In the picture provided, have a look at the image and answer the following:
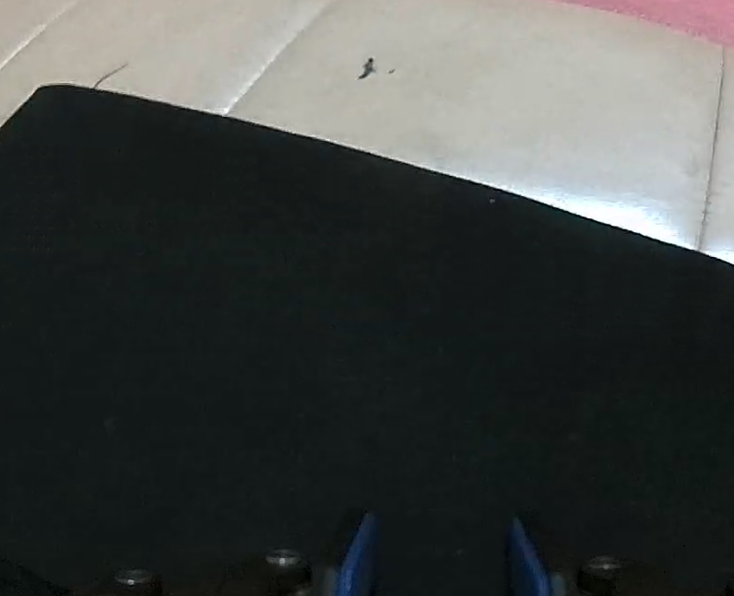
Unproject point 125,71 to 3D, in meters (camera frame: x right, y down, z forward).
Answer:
(-0.123, -0.116, 0.324)

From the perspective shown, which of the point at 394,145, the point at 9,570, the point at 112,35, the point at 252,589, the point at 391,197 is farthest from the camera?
the point at 112,35

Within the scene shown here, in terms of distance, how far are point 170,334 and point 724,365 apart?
0.457ft

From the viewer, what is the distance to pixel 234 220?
20.2 centimetres

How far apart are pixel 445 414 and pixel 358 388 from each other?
22 mm

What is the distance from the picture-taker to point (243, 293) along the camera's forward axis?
0.603 feet

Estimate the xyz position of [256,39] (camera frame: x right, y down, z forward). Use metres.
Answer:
(-0.056, -0.127, 0.321)

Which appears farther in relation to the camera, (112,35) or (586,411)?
(112,35)

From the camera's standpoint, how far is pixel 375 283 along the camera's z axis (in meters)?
0.179

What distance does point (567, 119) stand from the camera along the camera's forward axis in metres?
0.252

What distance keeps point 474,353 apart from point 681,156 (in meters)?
0.133

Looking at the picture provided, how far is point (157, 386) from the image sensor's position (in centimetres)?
16.9

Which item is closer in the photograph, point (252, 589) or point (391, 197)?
point (252, 589)

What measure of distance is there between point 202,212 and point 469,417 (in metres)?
0.107

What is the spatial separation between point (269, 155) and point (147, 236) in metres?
0.047

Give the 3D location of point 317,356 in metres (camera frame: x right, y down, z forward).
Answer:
(-0.012, 0.014, 0.168)

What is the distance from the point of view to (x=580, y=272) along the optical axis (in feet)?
0.563

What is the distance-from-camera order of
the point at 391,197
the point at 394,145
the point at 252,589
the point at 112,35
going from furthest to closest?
the point at 112,35
the point at 394,145
the point at 391,197
the point at 252,589

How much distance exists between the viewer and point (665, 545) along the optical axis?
12.5 cm

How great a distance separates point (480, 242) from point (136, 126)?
0.467 ft

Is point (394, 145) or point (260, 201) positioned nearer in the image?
point (260, 201)

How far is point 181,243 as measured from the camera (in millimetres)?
200

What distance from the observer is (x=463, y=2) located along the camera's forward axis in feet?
1.040
